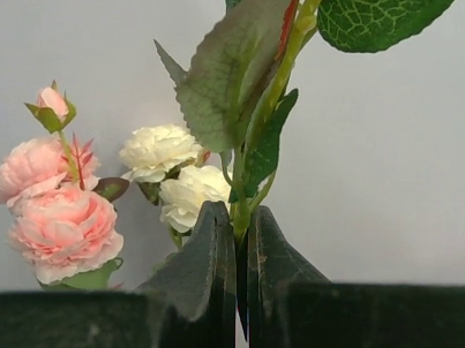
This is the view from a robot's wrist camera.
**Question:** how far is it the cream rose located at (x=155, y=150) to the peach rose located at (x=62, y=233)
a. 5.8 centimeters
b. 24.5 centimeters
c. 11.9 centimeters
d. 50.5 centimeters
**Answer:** c

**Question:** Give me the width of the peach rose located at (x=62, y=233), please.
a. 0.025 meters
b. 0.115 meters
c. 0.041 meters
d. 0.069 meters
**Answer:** d

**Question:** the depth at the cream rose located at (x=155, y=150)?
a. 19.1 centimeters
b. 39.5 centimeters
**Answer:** b

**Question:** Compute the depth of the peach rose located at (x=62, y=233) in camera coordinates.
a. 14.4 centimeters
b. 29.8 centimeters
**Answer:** b

